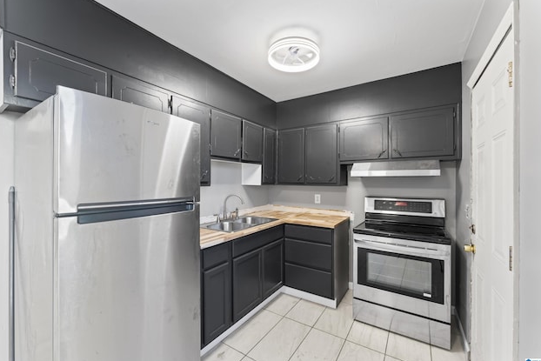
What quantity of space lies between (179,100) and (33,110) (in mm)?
1032

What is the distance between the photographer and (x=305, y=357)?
1854mm

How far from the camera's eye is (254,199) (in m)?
3.48

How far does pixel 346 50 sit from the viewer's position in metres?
2.06

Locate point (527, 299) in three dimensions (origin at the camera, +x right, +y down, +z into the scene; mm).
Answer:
(939, 436, 852)

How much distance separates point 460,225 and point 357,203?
1.06m

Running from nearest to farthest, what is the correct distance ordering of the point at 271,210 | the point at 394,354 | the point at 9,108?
the point at 9,108 < the point at 394,354 < the point at 271,210

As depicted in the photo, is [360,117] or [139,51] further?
[360,117]

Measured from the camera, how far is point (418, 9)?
5.21 ft

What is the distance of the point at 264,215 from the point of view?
3.25 meters

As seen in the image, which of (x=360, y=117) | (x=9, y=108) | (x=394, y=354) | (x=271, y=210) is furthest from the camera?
(x=271, y=210)

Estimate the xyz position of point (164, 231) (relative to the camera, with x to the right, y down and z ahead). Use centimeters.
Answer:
(-60, 29, 131)

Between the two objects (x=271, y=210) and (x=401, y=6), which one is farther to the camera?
(x=271, y=210)

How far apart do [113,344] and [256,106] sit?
2.66m

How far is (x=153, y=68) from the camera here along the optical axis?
185 cm

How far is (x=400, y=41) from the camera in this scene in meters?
1.95

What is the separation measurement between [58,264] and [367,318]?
2.50 meters

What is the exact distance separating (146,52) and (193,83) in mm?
451

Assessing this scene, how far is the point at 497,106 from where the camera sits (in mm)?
1208

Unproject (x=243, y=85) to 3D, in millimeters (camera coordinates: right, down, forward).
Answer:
(-323, -1150, 2819)

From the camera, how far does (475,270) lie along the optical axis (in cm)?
163

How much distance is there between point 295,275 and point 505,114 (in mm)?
2374

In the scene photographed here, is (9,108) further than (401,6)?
No
